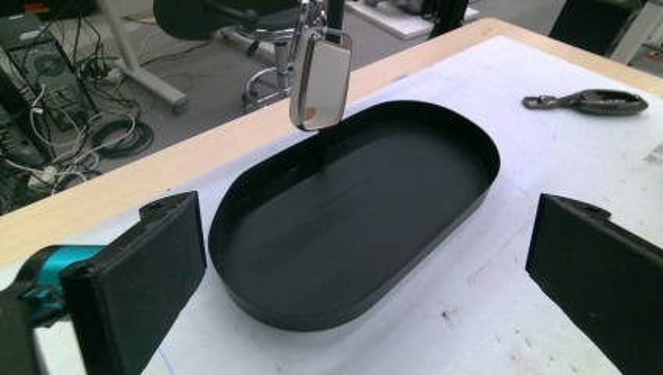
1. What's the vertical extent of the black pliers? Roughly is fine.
2 cm.
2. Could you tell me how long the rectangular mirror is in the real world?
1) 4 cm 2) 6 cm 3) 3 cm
2)
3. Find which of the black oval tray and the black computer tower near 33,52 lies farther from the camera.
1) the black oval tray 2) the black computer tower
2)
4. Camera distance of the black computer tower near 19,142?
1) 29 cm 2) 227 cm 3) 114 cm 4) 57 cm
3)
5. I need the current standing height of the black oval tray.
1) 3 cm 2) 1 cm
1)
